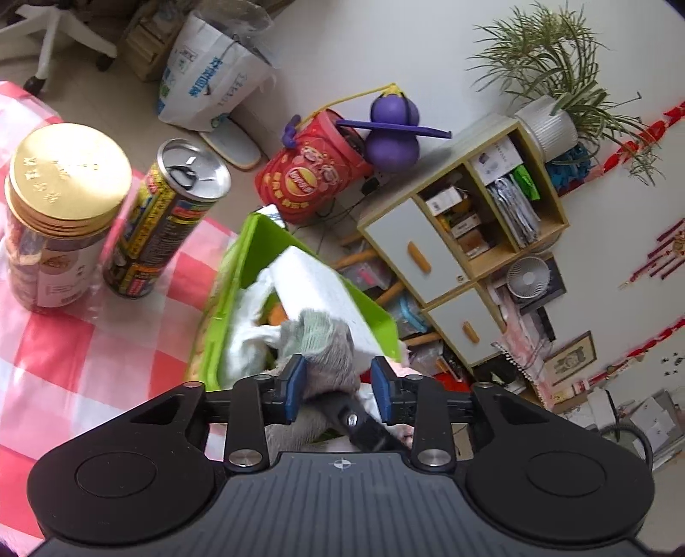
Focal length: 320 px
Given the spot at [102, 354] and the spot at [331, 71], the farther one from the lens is the spot at [331, 71].
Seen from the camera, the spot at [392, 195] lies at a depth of 974 millimetres.
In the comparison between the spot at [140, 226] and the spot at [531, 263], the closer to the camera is the spot at [140, 226].
